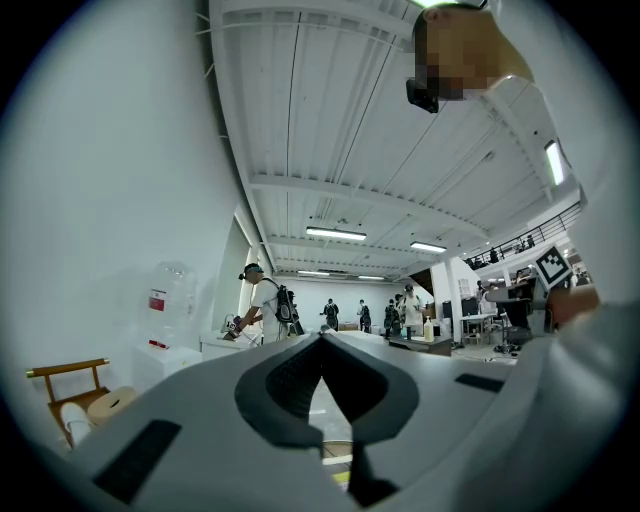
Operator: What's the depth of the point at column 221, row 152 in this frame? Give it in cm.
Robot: Approx. 137 cm.
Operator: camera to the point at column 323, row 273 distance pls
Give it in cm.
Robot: Approx. 515 cm.
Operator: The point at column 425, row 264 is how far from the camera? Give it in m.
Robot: Approx. 4.62 m.
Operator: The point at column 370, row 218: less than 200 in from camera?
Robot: Yes.
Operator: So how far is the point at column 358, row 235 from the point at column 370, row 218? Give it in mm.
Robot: Approx. 479 mm.
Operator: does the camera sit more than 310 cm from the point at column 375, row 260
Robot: Yes.
